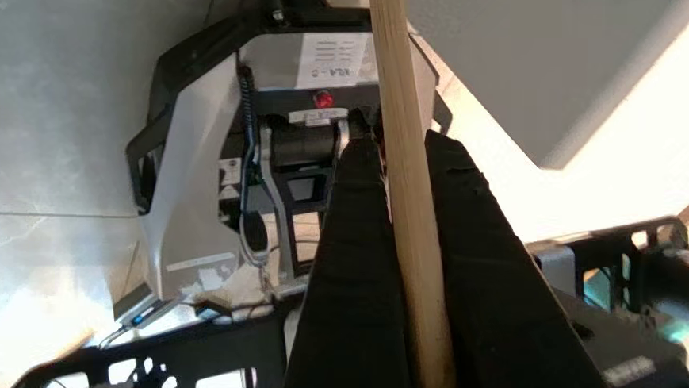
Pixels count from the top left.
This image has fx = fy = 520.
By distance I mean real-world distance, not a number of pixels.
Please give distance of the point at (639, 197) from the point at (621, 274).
154.9 centimeters

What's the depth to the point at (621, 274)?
68.7 centimeters

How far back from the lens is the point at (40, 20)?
81.6 centimeters

